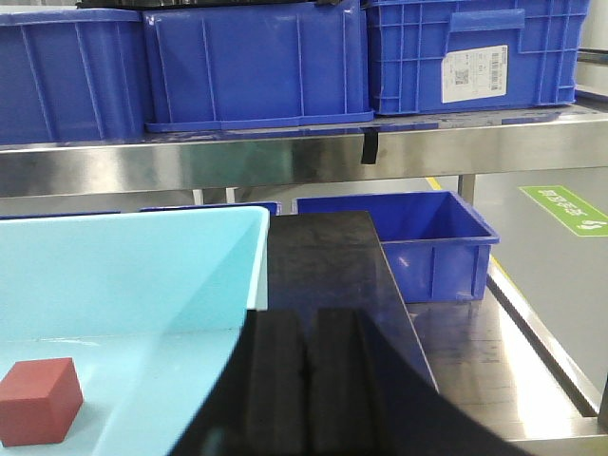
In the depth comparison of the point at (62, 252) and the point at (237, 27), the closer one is the point at (62, 252).
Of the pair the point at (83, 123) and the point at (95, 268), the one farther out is the point at (83, 123).
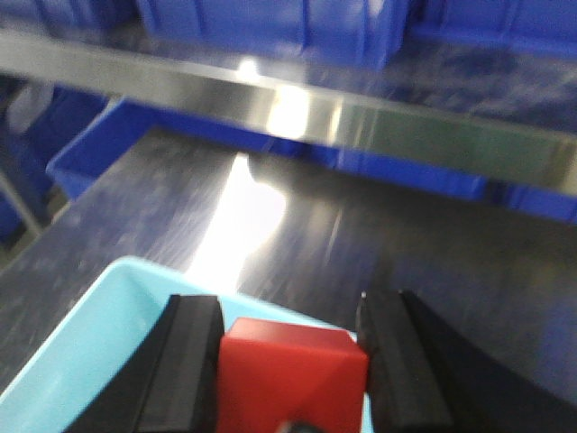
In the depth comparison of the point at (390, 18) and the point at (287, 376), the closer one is the point at (287, 376).
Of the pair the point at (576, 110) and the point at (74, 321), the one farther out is the point at (576, 110).
